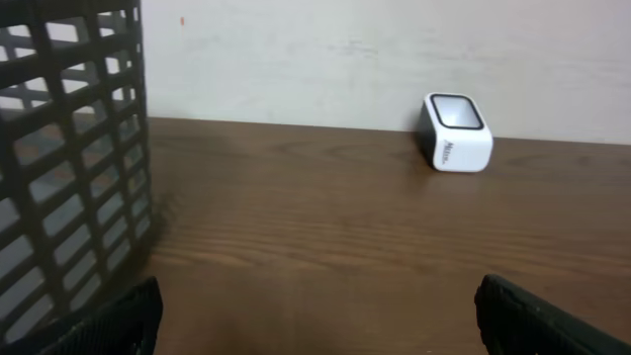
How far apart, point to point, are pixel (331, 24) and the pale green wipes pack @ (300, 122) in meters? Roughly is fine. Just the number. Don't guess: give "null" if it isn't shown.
null
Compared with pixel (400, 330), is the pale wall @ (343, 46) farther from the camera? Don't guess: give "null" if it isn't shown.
yes
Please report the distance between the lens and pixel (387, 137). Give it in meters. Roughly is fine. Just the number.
0.60
